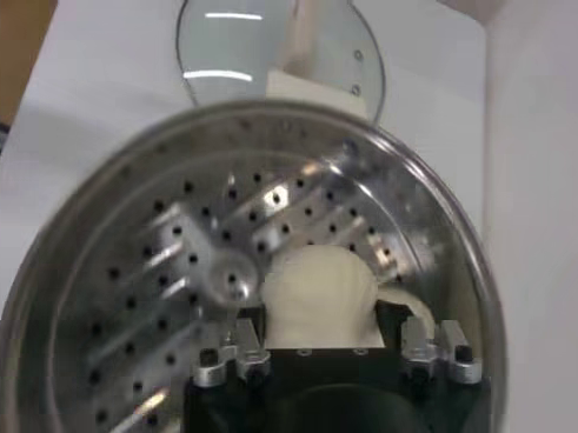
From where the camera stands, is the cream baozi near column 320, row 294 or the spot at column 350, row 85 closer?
the cream baozi near column 320, row 294
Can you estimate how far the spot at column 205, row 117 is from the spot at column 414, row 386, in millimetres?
around 199 mm
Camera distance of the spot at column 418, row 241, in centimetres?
around 30.8 cm
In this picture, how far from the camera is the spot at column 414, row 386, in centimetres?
around 14.3 cm
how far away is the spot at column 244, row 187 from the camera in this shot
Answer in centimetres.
around 30.4 cm
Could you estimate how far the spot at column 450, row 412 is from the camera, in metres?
around 0.132 m
